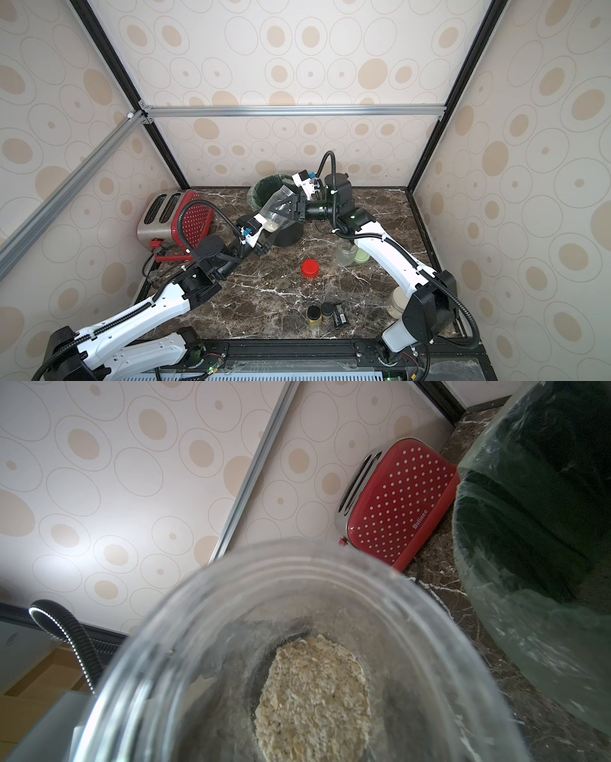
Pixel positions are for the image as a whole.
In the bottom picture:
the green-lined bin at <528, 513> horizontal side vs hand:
Right
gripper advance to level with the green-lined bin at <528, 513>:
14 cm
